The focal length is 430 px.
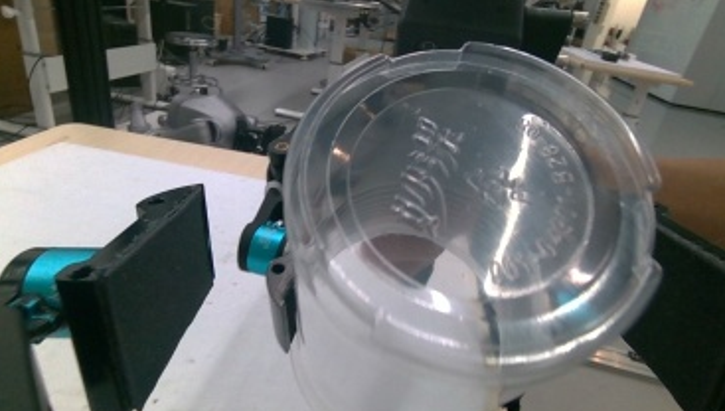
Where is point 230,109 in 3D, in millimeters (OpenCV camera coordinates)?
(-611, -442, 1958)

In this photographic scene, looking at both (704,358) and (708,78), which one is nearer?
(704,358)

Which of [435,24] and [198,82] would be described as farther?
[198,82]

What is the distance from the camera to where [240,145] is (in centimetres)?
196.0

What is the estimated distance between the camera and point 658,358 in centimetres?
8.2

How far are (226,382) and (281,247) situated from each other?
0.541 ft

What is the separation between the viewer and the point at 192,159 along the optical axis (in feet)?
1.84

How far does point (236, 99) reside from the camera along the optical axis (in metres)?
2.92

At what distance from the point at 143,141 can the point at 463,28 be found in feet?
1.82

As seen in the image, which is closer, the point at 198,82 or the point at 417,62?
the point at 417,62

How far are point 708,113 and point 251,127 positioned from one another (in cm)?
456.1

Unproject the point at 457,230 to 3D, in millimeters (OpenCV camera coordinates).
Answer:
(20, 5, 92)

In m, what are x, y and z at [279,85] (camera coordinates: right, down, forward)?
(-0.685, -0.984, 3.509)

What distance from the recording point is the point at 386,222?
91mm

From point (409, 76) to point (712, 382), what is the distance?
0.08 metres

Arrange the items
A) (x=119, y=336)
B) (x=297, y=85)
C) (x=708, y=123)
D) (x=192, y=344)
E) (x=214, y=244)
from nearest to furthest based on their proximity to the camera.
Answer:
(x=119, y=336), (x=192, y=344), (x=214, y=244), (x=297, y=85), (x=708, y=123)

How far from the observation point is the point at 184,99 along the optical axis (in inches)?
78.30

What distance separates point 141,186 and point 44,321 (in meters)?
0.43

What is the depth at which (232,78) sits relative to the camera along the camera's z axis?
3.47 metres

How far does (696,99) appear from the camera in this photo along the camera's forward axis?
3.96 meters

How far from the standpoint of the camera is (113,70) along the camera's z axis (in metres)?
2.13

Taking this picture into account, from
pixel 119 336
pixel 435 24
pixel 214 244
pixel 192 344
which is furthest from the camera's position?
pixel 214 244

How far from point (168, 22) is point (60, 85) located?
1678 mm
